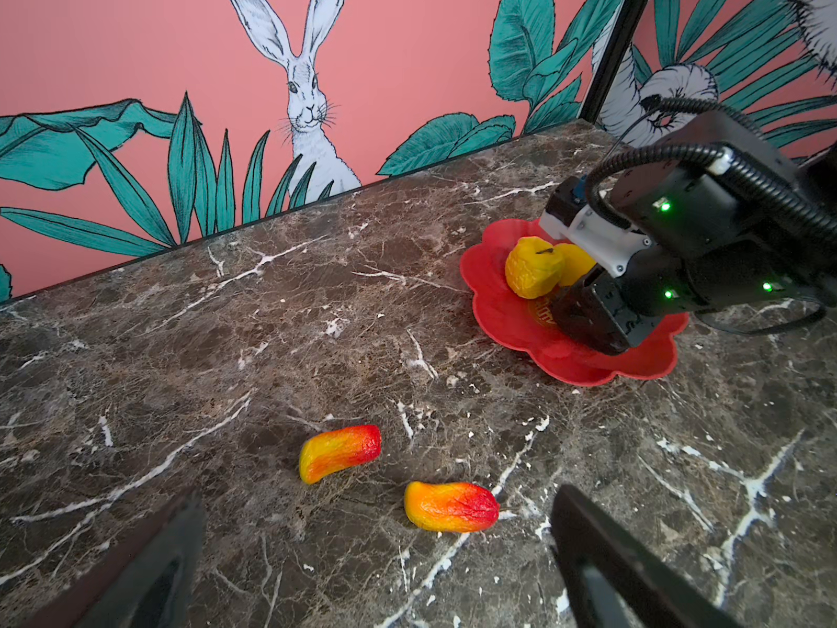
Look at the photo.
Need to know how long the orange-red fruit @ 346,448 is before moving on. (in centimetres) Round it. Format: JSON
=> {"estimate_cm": 8}
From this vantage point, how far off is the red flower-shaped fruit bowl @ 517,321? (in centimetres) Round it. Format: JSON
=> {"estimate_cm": 43}
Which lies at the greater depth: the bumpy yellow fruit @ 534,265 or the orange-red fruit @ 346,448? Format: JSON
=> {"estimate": "bumpy yellow fruit"}
